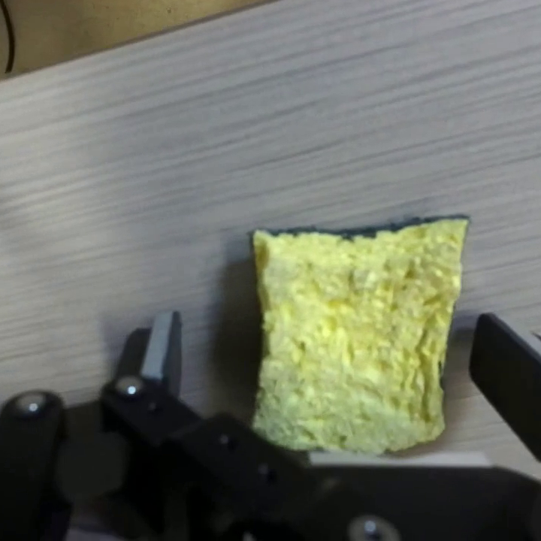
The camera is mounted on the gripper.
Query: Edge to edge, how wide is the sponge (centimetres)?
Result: 4.5
